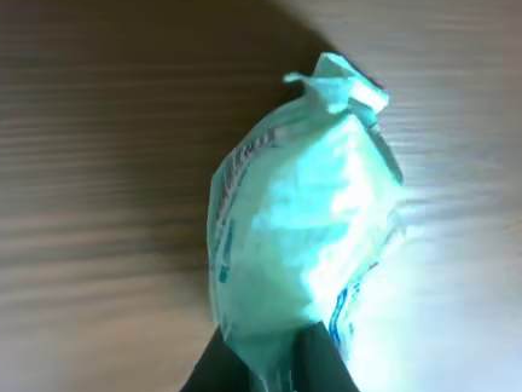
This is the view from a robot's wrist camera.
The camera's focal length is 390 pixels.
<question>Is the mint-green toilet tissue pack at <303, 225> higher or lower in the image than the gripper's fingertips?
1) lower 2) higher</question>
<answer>2</answer>
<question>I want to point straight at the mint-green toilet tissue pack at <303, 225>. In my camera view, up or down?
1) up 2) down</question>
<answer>1</answer>
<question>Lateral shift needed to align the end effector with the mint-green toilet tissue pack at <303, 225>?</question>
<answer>0.3 inches right</answer>
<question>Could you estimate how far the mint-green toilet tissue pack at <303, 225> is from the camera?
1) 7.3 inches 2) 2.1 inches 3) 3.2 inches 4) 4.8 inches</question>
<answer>3</answer>
